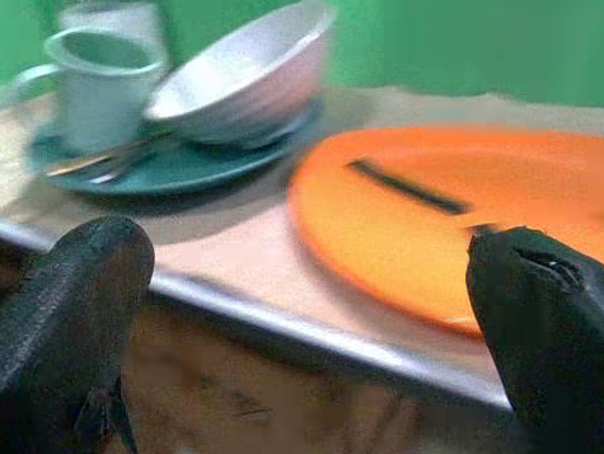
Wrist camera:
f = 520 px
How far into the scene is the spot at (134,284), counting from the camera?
I'd estimate 3.5 inches.
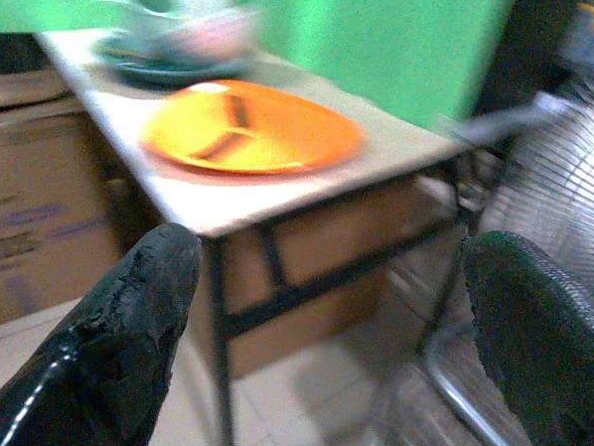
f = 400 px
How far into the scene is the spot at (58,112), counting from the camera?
I'd estimate 32.4 inches.
